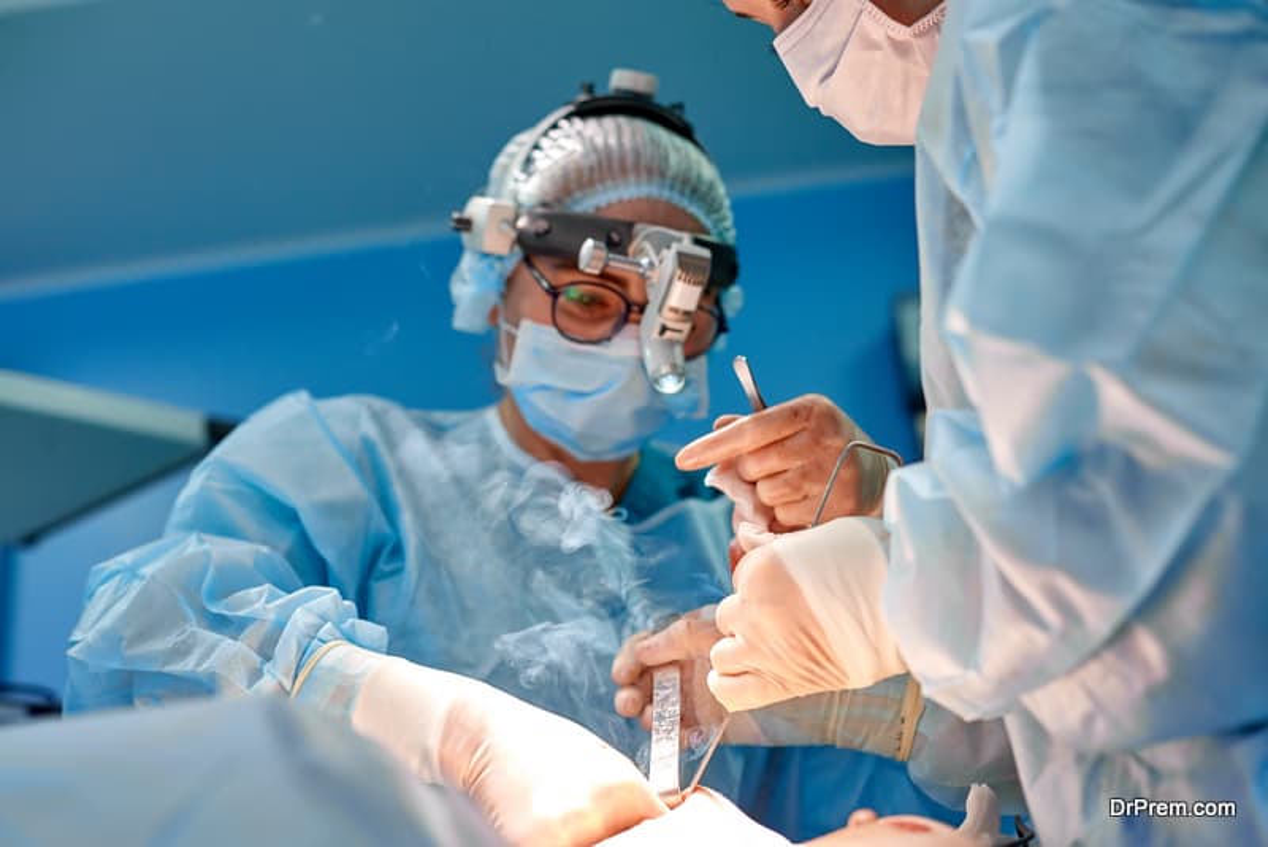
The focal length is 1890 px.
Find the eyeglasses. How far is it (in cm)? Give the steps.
Location: (614, 313)
Opposite edges: (528, 272), (723, 332)
Apparent size = √((723 - 528)² + (332 - 272)²) = 204 px
Physical size ≈ 14.6 cm
Distance from the camera = focal length × physical size / apparent size = 1890 × 14.6 / 204 = 135.3 cm
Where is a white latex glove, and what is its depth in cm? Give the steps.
Location: (767, 724)
Opposite edges: (612, 663), (913, 733)
Apparent size = √((913 - 612)² + (733 - 663)²) = 309 px
Physical size ≈ 18.5 cm
Distance from the camera = focal length × physical size / apparent size = 1890 × 18.5 / 309 = 113.2 cm
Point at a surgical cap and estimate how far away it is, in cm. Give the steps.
Location: (588, 187)
Opposite edges: (449, 283), (696, 146)
Apparent size = √((696 - 449)² + (283 - 146)²) = 282 px
Physical size ≈ 20.4 cm
Distance from the camera = focal length × physical size / apparent size = 1890 × 20.4 / 282 = 136.7 cm
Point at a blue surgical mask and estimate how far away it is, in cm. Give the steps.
Location: (591, 390)
Opposite edges: (496, 365), (702, 416)
Apparent size = √((702 - 496)² + (416 - 365)²) = 212 px
Physical size ≈ 15.2 cm
Distance from the camera = focal length × physical size / apparent size = 1890 × 15.2 / 212 = 135.5 cm
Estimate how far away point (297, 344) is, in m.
1.727
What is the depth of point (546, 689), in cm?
112.7
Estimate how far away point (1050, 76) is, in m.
0.816
